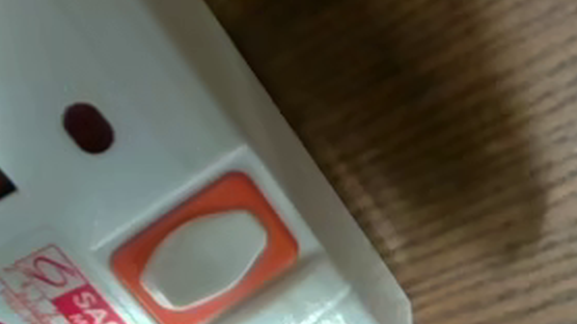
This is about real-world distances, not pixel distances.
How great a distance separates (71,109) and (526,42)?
0.063 meters

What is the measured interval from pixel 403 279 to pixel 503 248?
0.059ft

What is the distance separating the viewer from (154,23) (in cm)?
8.0

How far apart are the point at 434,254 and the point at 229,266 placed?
0.041m

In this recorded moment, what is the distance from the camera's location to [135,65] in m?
0.081

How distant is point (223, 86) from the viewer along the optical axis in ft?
0.289

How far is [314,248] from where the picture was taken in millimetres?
93

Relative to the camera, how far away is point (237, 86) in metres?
0.092

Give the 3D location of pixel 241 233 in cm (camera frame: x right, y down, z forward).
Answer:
(-0.6, 0.9, 9.0)

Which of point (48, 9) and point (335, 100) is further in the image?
point (335, 100)

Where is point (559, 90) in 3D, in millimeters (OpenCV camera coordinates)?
(40, -11, 98)

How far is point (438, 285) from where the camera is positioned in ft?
0.389

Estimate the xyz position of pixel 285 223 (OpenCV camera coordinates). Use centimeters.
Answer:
(0.0, 0.8, 9.1)

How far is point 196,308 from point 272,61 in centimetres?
3.7

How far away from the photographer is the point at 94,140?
0.274 feet

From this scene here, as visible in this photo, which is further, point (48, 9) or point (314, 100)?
point (314, 100)

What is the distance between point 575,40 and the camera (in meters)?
0.094

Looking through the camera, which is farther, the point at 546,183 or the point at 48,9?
the point at 546,183

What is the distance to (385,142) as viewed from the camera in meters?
0.106

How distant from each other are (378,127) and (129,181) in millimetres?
39

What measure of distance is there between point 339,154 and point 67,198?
42 mm
